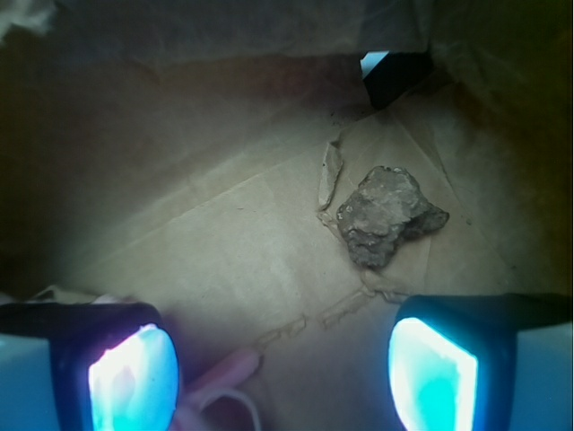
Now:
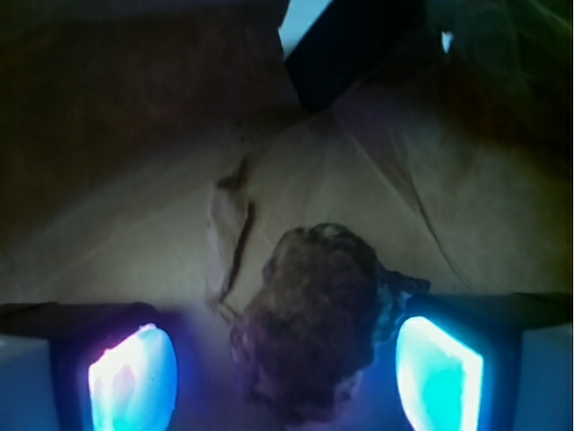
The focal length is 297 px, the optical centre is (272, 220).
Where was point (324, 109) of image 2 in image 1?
[384, 107]
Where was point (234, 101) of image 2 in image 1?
[330, 101]
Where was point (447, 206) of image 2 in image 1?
[459, 166]
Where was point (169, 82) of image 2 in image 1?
[295, 87]
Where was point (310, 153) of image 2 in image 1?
[376, 133]
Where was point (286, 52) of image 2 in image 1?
[364, 74]
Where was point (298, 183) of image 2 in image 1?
[368, 150]
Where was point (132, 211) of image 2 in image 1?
[269, 161]
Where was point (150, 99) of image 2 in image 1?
[283, 96]
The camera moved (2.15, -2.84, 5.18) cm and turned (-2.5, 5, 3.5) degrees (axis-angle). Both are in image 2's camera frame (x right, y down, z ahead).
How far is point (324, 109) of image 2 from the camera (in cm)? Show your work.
Same point in image 1: (384, 107)
Lens distortion: small
Corrected for the turn = (384, 107) rotated by (2.5, -5, -3.5) degrees = (350, 89)
Parallax in x = 350 − 324 = 26 px
Pixels from centre = 350 − 272 = 78 px
Depth = (focal length × move right − pixels from centre × move ahead) ÷ parallax = (297 × 2.15 − 78 × 5.18) ÷ 26 = (638.55 − 404.04) ÷ 26 = 234.51 ÷ 26 = 9.0 cm
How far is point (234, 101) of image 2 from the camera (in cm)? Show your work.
Same point in image 1: (330, 101)
Lens distortion: small
Corrected for the turn = (330, 101) rotated by (2.5, -5, -3.5) degrees = (297, 85)
Parallax in x = 297 − 234 = 63 px
Pixels from centre = 297 − 272 = 25 px
Depth = (focal length × move right − pixels from centre × move ahead) ÷ parallax = (297 × 2.15 − 25 × 5.18) ÷ 63 = (638.55 − 129.5) ÷ 63 = 509.05 ÷ 63 = 8.1 cm
